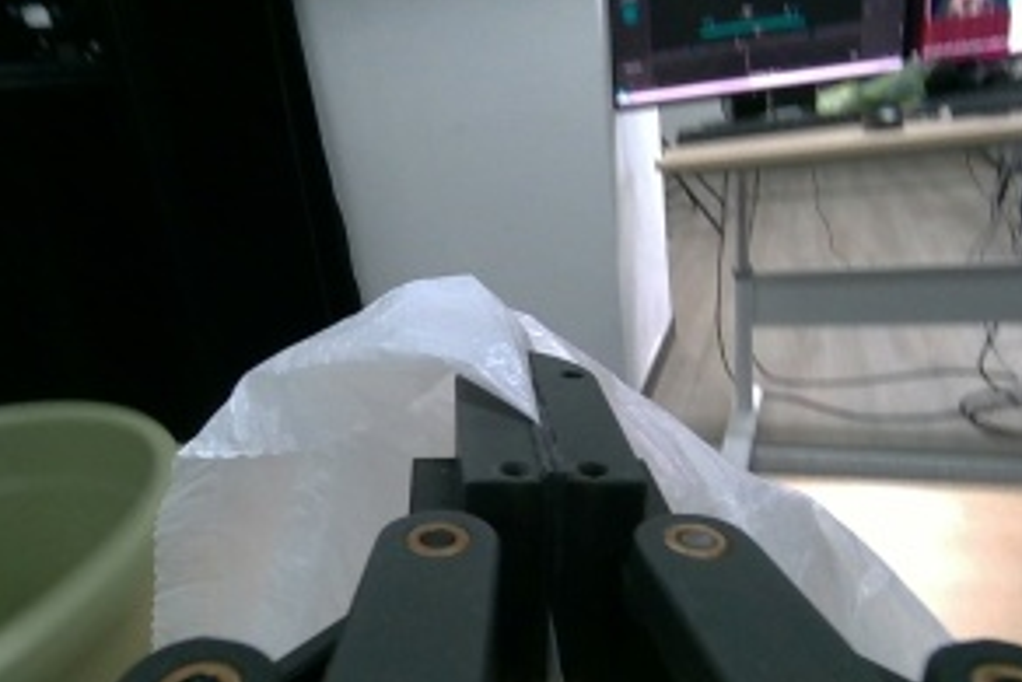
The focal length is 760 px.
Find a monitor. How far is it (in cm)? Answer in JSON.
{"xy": [729, 22], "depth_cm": 163.8}
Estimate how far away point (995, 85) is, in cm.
146.9
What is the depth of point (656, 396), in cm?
216.7
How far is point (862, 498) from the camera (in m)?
0.505
